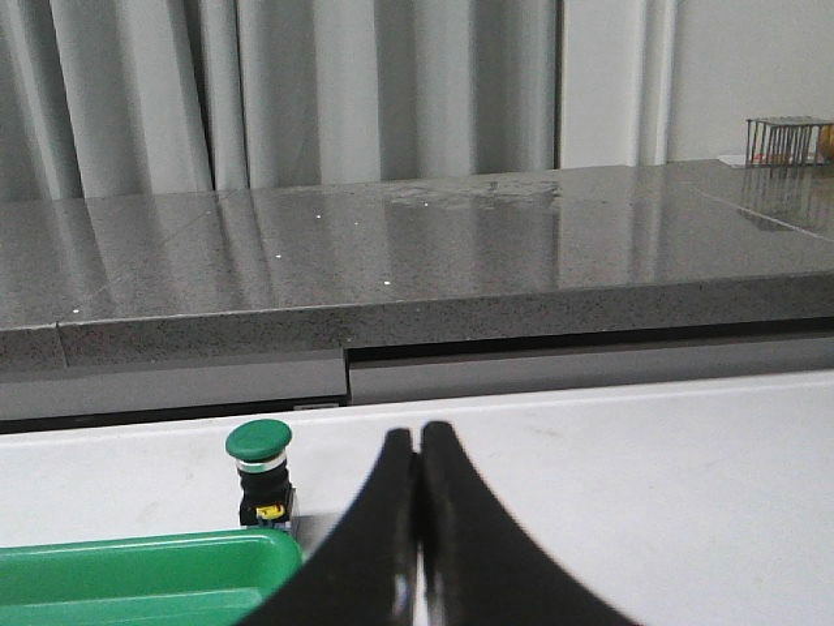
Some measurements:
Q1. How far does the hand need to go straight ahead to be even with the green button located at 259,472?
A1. approximately 0.218 m

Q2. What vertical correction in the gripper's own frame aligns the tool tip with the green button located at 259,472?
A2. down: 0.156 m

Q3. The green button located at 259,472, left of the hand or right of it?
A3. left

